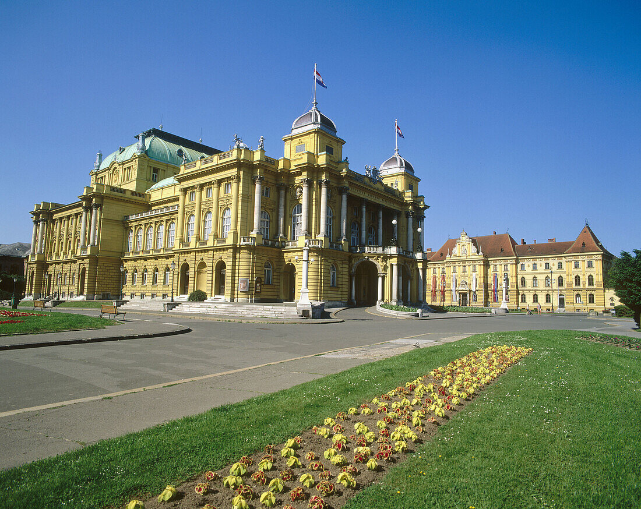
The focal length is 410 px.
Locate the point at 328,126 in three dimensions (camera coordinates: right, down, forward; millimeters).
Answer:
(969, -15760, 50844)

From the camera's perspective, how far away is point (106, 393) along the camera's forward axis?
8.15 metres

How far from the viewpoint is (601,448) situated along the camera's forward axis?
16.2 ft

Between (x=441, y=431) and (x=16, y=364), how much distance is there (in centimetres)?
1117

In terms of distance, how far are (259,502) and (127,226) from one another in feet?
229

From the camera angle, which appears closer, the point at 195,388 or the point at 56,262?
the point at 195,388

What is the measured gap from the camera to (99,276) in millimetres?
63656

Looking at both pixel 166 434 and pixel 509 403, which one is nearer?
pixel 166 434

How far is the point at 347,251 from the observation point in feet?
159

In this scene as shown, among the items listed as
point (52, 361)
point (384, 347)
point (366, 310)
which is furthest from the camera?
point (366, 310)

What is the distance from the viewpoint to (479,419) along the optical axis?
614 cm

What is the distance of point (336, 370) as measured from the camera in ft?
35.3

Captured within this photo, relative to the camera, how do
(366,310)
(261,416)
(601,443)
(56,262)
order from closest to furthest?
(601,443) < (261,416) < (366,310) < (56,262)

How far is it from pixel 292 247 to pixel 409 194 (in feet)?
78.7

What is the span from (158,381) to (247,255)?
34.9m

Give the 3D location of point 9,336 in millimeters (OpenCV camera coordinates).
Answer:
(-12137, 3196, 16109)

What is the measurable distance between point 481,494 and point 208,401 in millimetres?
5110

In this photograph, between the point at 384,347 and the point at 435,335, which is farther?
the point at 435,335

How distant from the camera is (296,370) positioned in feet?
35.1

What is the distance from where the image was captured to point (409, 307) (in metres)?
47.2

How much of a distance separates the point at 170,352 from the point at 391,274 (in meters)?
38.3

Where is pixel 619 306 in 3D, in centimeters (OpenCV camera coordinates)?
(4151, 724, 5725)

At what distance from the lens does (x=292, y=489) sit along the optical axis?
4.22 m
